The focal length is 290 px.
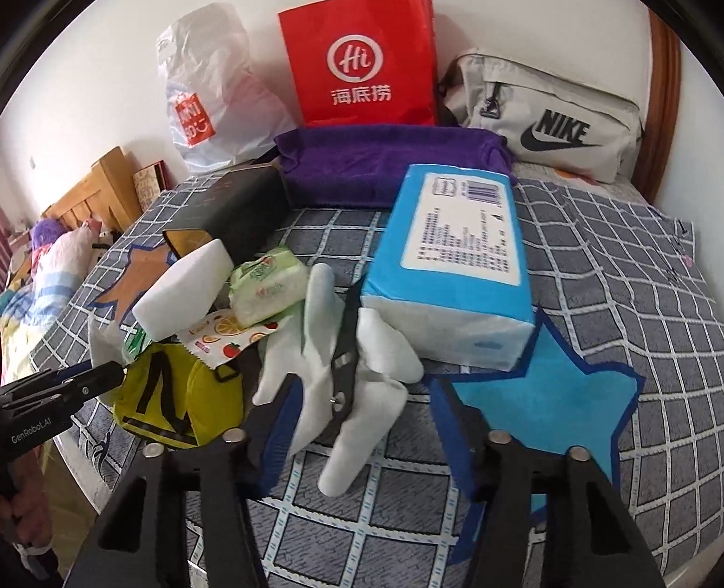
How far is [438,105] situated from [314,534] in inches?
21.03

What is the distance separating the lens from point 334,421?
0.487ft

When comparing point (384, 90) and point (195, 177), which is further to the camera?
point (195, 177)

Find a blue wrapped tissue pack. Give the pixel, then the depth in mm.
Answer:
[454,270], 142 mm

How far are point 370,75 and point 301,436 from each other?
1.529 ft

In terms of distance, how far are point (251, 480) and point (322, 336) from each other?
10.5 centimetres

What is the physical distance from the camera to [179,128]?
39.4 cm

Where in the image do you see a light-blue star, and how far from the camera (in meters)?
[546, 410], 0.133 meters

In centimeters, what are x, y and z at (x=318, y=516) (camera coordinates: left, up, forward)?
(2.4, -11.7, 11.6)

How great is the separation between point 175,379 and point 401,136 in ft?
1.408

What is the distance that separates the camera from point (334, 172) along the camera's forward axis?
0.359 meters

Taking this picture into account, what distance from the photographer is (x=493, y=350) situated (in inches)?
5.66

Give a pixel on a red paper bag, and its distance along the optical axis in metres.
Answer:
[361, 61], 0.332 metres

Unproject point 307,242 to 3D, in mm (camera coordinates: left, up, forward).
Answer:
(52, 49, 267)

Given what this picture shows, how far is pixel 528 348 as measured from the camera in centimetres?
16.5

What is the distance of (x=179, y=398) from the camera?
0.493 ft

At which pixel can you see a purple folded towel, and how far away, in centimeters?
[384,164], 36.1 centimeters

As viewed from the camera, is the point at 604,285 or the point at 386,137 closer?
the point at 604,285

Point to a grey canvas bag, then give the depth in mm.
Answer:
(546, 113), 292 mm

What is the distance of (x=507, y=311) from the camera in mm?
124

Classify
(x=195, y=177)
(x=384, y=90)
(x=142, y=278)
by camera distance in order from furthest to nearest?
1. (x=195, y=177)
2. (x=384, y=90)
3. (x=142, y=278)

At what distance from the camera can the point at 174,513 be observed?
45 mm
